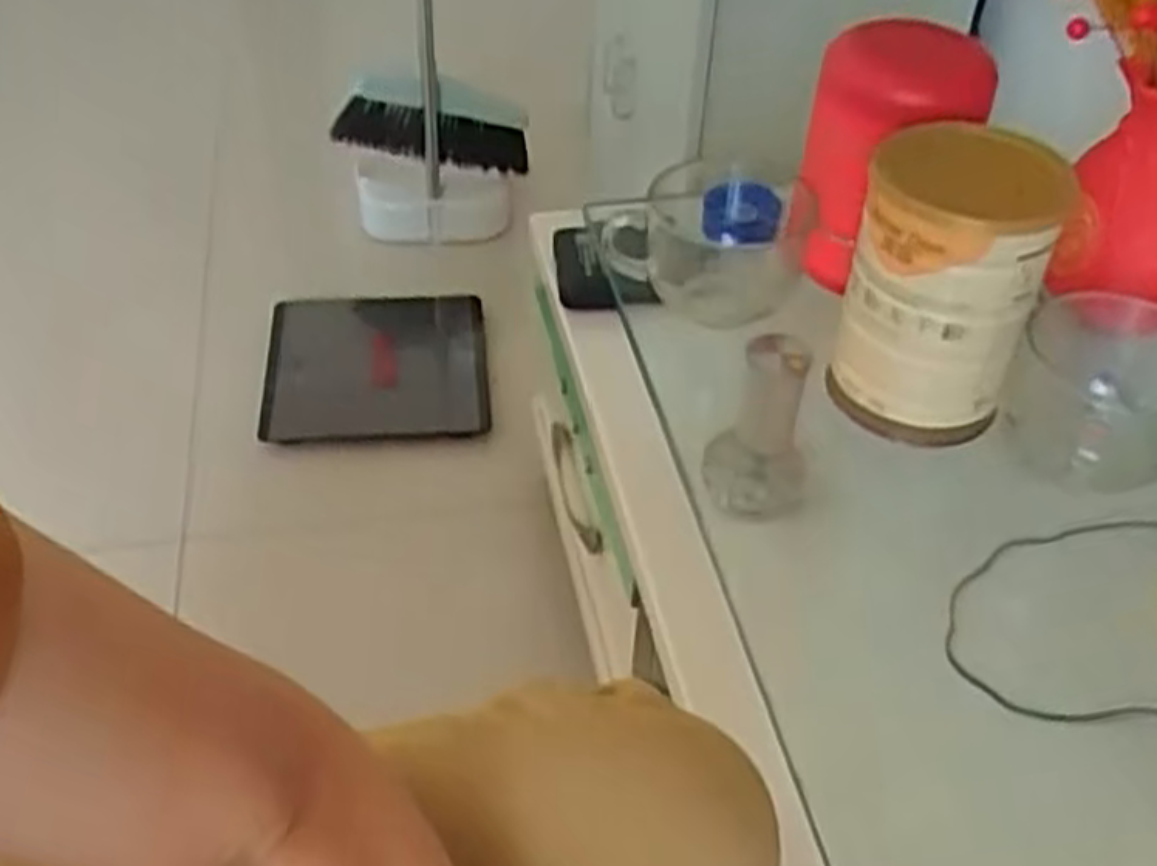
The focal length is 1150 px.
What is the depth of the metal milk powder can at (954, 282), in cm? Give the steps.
Endpoints: (1003, 129), (878, 433)
Actual size ≈ 17.5 cm
Size in the image = √((1003 - 878)² + (433 - 129)²) = 329 px
Distance from the camera = focal length × actual size / size in the image = 1150 × 17.5 / 329 = 61.2 cm
